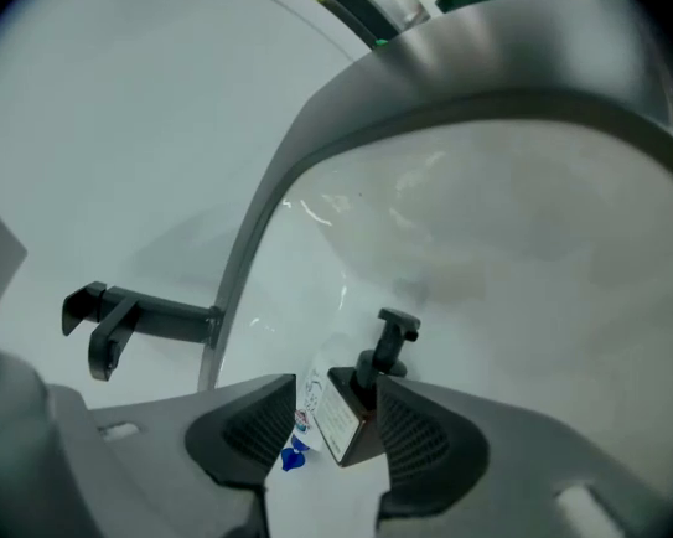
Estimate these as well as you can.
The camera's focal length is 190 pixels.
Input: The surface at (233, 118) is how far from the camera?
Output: It's 228 mm away.
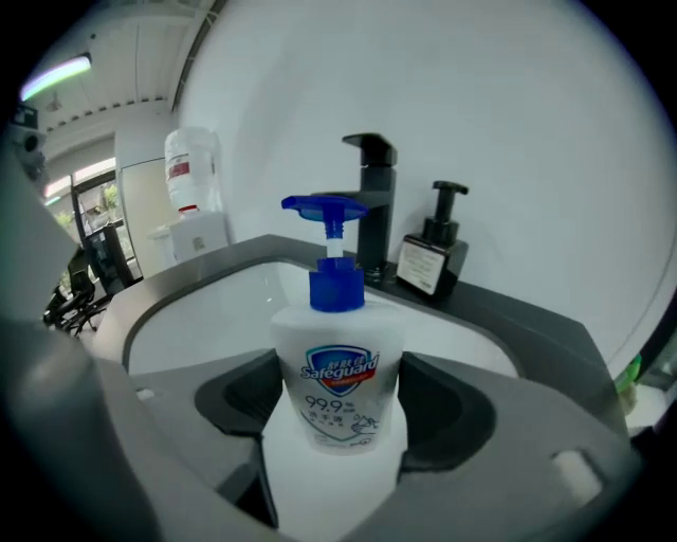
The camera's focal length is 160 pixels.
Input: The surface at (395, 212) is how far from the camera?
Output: It's 259 mm away.
